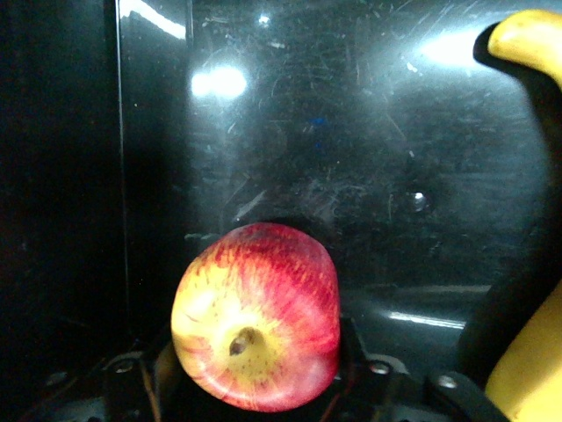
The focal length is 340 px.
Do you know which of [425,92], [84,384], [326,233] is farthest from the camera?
[326,233]

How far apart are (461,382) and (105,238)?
6.46 inches

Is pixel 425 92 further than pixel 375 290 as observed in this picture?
No

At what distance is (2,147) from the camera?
11.3 cm

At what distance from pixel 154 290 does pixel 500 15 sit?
0.692 ft

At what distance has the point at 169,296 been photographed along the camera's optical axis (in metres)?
0.20

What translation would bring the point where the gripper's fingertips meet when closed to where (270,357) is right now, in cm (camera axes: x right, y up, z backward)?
(0.6, 1.2, 4.4)

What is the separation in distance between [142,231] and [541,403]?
20.4cm

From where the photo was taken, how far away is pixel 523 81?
0.459ft

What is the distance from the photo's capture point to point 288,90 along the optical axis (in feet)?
0.51

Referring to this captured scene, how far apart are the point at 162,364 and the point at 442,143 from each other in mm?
146

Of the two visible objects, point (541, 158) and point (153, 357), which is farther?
point (541, 158)

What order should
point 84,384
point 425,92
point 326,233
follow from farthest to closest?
point 326,233, point 425,92, point 84,384

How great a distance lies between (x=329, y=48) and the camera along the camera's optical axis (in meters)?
0.15

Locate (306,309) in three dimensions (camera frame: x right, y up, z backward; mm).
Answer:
(8, -33, -120)

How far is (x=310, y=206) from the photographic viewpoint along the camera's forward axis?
168 mm

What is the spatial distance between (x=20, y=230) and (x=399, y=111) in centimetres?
15.8

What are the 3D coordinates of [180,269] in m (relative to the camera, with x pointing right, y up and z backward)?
(-0.057, -0.030, -0.189)

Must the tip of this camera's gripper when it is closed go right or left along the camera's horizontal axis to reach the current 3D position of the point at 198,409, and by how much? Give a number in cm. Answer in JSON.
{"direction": "left", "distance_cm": 3.6}

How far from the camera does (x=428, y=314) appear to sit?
176 millimetres

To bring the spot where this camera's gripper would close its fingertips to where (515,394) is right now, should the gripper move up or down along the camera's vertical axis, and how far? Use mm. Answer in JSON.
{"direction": "down", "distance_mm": 19}

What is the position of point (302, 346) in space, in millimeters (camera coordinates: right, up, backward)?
(7, -46, -119)

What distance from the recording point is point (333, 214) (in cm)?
16.8

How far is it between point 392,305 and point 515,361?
6.0cm

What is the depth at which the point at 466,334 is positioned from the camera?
0.579 feet

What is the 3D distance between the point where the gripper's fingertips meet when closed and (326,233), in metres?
0.06
